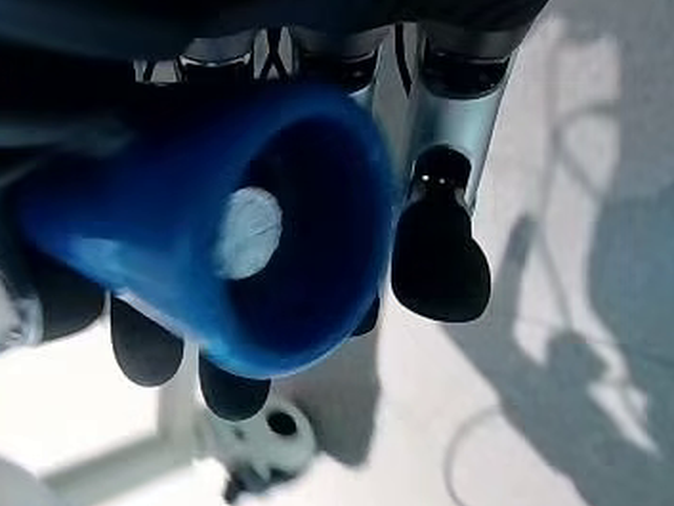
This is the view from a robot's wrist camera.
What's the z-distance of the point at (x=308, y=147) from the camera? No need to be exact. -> approximately 0.08m
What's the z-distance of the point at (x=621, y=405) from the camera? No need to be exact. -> approximately 0.54m
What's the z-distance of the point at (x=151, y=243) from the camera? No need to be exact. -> approximately 0.07m
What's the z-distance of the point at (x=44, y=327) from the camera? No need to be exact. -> approximately 0.09m
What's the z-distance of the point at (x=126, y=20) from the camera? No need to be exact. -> approximately 0.06m
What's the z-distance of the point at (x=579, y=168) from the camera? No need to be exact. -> approximately 0.54m
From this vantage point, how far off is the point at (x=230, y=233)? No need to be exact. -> approximately 0.08m
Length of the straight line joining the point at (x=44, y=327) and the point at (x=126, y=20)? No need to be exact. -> approximately 0.05m
